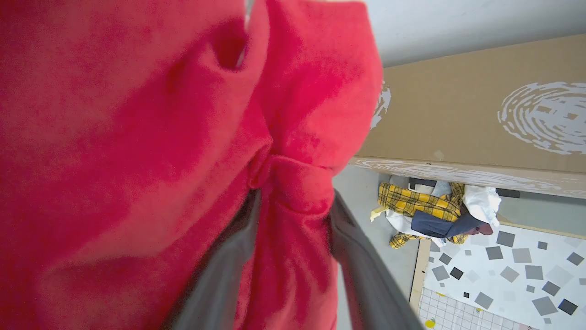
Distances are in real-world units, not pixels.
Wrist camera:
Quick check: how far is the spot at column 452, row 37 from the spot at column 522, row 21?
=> About 4.4 inches.
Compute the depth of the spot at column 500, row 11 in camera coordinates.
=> Maybe 14.5 inches.
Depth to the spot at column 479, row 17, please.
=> Around 15.2 inches.
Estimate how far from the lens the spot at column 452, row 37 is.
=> 17.3 inches or so.
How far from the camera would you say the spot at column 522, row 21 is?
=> Estimated at 14.8 inches.
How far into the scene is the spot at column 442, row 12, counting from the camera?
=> Roughly 15.5 inches from the viewpoint.
